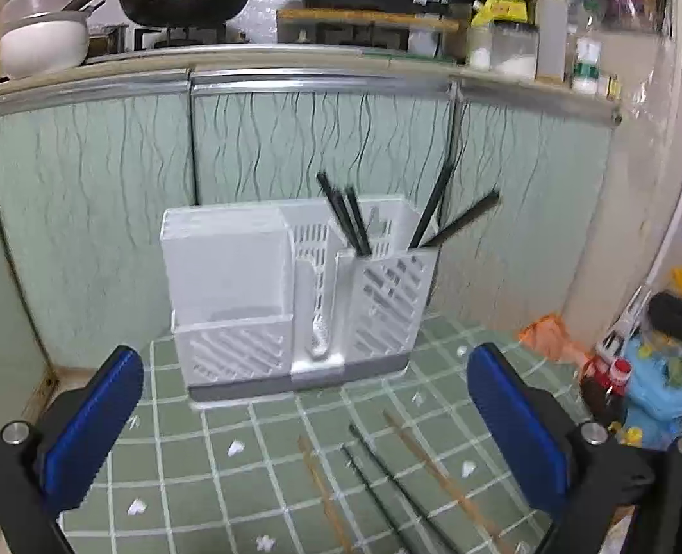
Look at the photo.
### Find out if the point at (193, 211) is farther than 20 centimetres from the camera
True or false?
true

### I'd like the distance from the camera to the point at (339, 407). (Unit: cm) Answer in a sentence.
The point at (339, 407) sits about 39.2 centimetres away.

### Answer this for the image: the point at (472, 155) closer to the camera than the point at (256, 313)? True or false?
false

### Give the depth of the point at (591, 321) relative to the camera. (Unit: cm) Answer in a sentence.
Its depth is about 85.2 centimetres.

